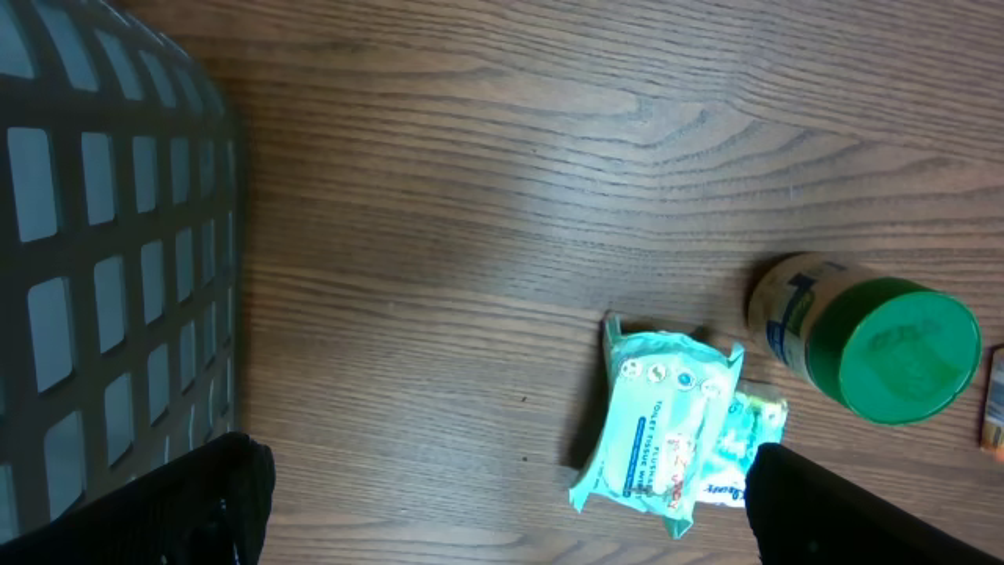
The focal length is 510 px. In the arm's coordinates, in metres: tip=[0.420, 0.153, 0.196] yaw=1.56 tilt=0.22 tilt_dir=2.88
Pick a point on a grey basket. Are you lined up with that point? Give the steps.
Grey basket: pixel (123, 164)
Spot straight below the gripper: (482, 259)
Offset right in the picture ≈ -0.103 m
Offset up in the picture ≈ 0.053 m
Picture right, in the arm's axes = (cos(yaw), sin(yaw)) = (cos(1.56), sin(1.56)) = (0.011, 1.000)
Picture up, in the arm's axes = (-sin(yaw), cos(yaw)) = (-1.000, 0.011)
Move = offset right · picture right + offset up · picture up = -0.103 · (0.011, 1.000) + 0.053 · (-1.000, 0.011) = (-0.054, -0.102) m
Goal = tip + move = (0.420, 0.153) + (-0.054, -0.102) = (0.366, 0.051) m
Length of the move = √((-0.054)² + (-0.102)²) = 0.115 m
Lined up (within 0.02 m)? 0.115 ≥ 0.02, so no
